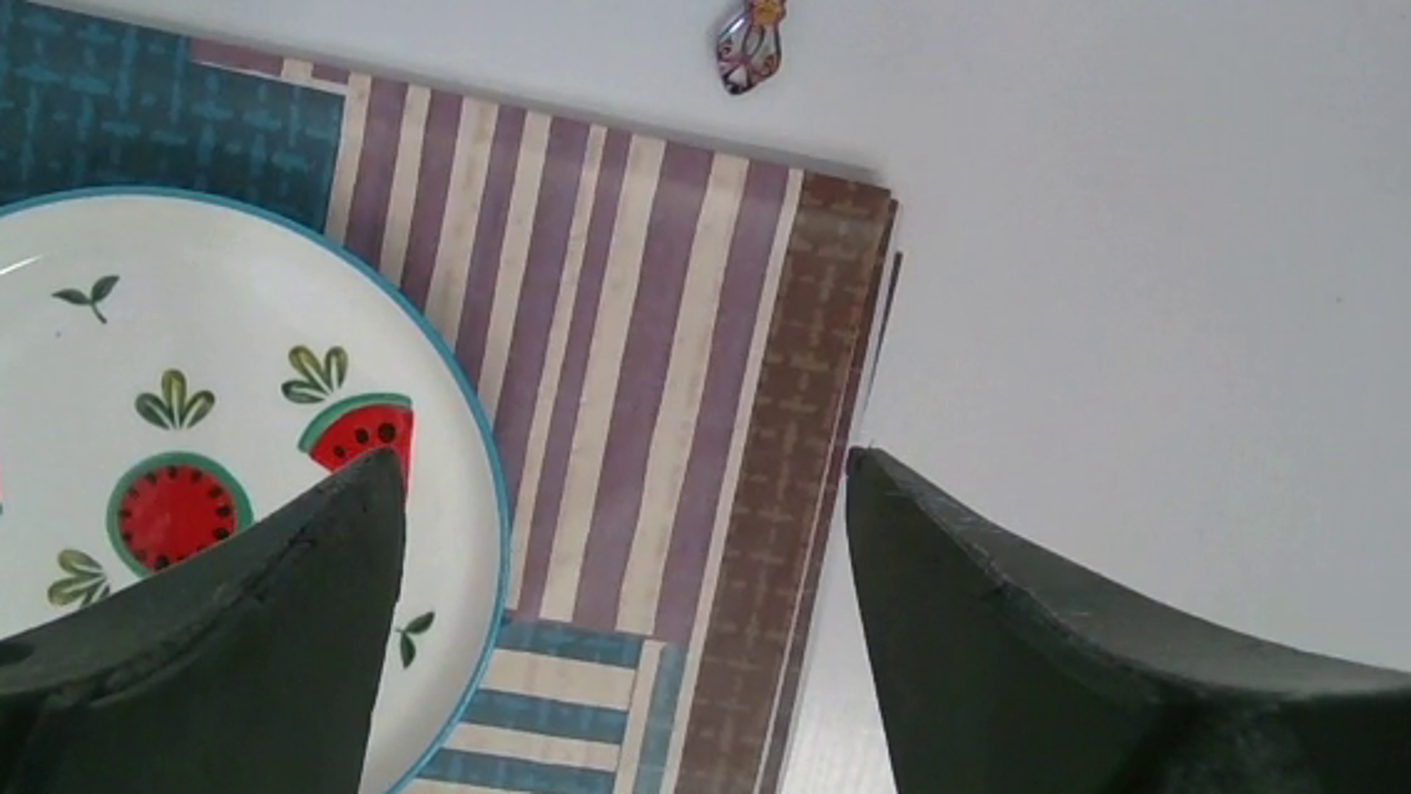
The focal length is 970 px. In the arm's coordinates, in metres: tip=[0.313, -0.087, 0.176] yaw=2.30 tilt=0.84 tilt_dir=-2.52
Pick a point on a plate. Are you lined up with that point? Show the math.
Plate: pixel (95, 379)
Spot straight below the gripper: (571, 394)
Gap right in the image ≈ -0.141 m
Gap up in the image ≈ 0.008 m
Image right, in the arm's axes = (cos(yaw), sin(yaw)) = (cos(2.30), sin(2.30)) = (-0.666, 0.746)
Image up, in the arm's axes = (-sin(yaw), cos(yaw)) = (-0.746, -0.666)
Move = gap right * image right + gap up * image up = -0.141 * (-0.666, 0.746) + 0.008 * (-0.746, -0.666) = (0.088, -0.111) m
Target = tip + move = (0.313, -0.087) + (0.088, -0.111) = (0.401, -0.198) m
Length of the move = sqrt(0.088^2 + (-0.111)^2) = 0.142 m
Lined up (within 0.02 m)? 0.142 >= 0.02, so no
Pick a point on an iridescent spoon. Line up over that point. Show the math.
Iridescent spoon: pixel (747, 43)
Spot straight below the gripper: (571, 394)
Gap right in the image ≈ 0.057 m
Gap up in the image ≈ 0.110 m
Image right, in the arm's axes = (cos(yaw), sin(yaw)) = (cos(2.30), sin(2.30)) = (-0.666, 0.746)
Image up, in the arm's axes = (-sin(yaw), cos(yaw)) = (-0.746, -0.666)
Move = gap right * image right + gap up * image up = 0.057 * (-0.666, 0.746) + 0.110 * (-0.746, -0.666) = (-0.120, -0.031) m
Target = tip + move = (0.313, -0.087) + (-0.120, -0.031) = (0.193, -0.118) m
Length of the move = sqrt((-0.120)^2 + (-0.031)^2) = 0.124 m
Lined up to begin with (within 0.02 m)? 0.124 >= 0.02, so no
